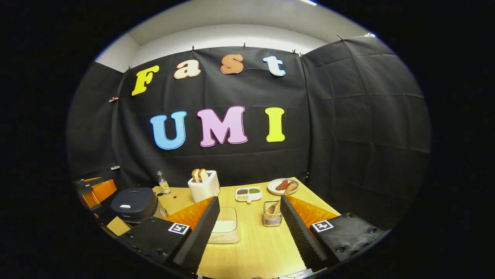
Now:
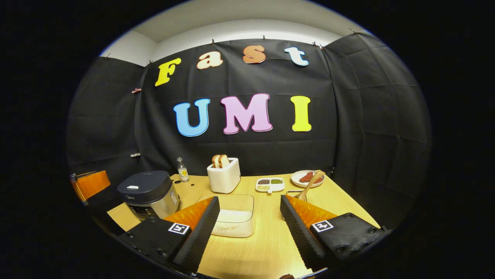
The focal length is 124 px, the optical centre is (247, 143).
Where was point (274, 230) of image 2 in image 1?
[258, 236]
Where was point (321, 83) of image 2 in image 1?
[296, 93]
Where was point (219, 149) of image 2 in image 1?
[197, 161]
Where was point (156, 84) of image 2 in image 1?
[133, 93]
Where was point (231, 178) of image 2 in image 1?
[211, 190]
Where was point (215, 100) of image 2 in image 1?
[191, 113]
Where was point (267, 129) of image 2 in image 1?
[242, 141]
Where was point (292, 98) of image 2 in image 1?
[267, 110]
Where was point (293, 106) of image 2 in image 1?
[267, 118]
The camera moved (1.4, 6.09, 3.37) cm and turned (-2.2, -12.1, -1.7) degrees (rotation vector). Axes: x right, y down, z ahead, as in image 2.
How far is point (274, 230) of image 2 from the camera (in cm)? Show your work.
Same point in image 1: (258, 236)
Lens distortion: too large to triangulate
Estimated depth ≈ 30.6 cm
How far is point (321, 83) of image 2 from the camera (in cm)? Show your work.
Same point in image 1: (296, 93)
Lens distortion: too large to triangulate
Estimated depth ≈ 83.6 cm
